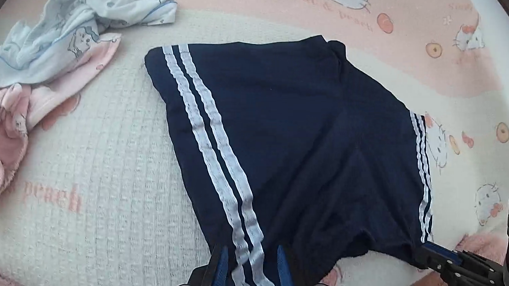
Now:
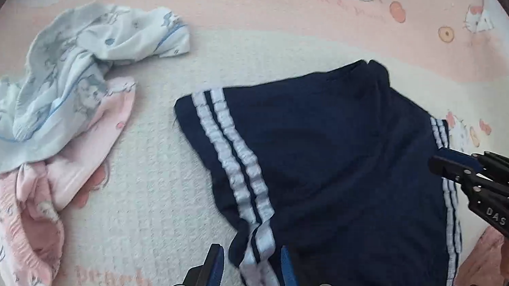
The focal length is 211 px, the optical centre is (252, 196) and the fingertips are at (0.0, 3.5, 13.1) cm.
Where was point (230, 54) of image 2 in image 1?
[208, 28]
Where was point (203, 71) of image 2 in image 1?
[180, 37]
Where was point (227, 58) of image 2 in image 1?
[203, 30]
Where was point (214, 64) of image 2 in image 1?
[191, 33]
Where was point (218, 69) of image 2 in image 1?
[193, 36]
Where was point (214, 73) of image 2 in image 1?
[189, 39]
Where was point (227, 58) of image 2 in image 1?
[204, 30]
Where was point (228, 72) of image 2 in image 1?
[201, 39]
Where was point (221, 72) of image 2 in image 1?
[195, 38]
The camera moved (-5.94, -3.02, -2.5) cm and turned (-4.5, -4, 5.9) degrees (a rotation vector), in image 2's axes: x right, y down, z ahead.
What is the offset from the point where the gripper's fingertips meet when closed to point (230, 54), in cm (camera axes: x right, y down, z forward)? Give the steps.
Match in image 1: (208, 28)
Lens distortion: too large to triangulate
Estimated depth ≈ 24.8 cm
Right of the camera ≈ -3.1 cm
Down from the camera ≈ -20.0 cm
Offset = (right, down, depth) - fingertips = (-3.1, -20.0, 24.8) - (0.0, 3.5, 13.1) = (-3.1, -23.5, 11.7) cm
Would the fingertips close on that exact spot? no
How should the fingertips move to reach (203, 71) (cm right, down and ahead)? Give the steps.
Match in image 1: (180, 37)
Lens distortion: too large to triangulate
Estimated depth ≈ 23.7 cm
Right of the camera ≈ -6.5 cm
Down from the camera ≈ -16.4 cm
Offset = (right, down, depth) - fingertips = (-6.5, -16.4, 23.7) - (0.0, 3.5, 13.1) = (-6.5, -19.9, 10.6) cm
Would the fingertips close on that exact spot? no
